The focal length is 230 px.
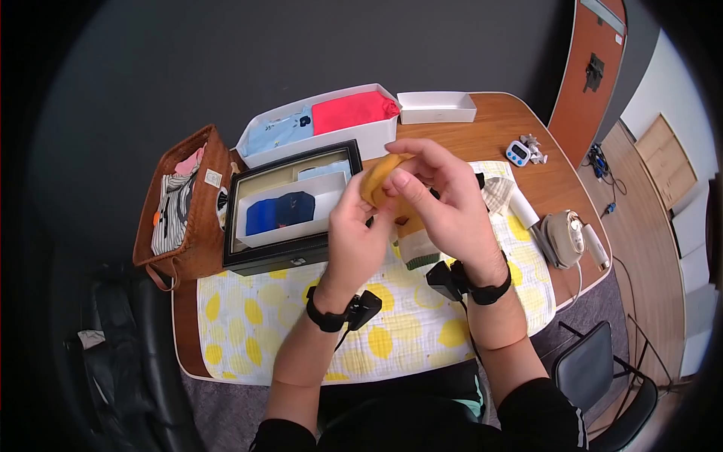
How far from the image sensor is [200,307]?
0.458 m

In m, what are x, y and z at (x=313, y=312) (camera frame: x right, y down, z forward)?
(-0.076, 0.106, 0.284)

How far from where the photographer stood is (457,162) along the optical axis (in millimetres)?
189

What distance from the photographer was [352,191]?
0.245m

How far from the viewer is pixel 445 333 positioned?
405 millimetres

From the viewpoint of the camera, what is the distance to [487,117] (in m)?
0.610

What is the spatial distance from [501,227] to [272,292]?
0.530m

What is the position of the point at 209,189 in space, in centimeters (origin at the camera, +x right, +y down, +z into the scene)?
(-36.5, -9.5, 42.1)

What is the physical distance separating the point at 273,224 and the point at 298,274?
0.448 ft

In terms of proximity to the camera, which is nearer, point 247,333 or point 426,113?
point 247,333

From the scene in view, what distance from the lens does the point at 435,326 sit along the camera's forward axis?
0.412 meters

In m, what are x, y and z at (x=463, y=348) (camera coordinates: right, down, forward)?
(0.180, 0.231, 0.391)

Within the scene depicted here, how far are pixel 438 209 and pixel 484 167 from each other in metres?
0.444

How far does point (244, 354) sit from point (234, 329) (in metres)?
0.063

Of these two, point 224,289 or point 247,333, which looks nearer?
point 247,333

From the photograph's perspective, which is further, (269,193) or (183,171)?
(183,171)

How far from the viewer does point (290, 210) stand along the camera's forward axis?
39.7cm

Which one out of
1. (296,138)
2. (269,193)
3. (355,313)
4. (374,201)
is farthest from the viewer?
(296,138)

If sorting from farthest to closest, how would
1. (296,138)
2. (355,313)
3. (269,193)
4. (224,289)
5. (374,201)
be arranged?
(296,138) → (224,289) → (269,193) → (355,313) → (374,201)

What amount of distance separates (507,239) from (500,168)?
7.92 inches

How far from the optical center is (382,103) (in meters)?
0.521

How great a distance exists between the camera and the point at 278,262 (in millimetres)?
439

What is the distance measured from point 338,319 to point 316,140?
0.399 metres
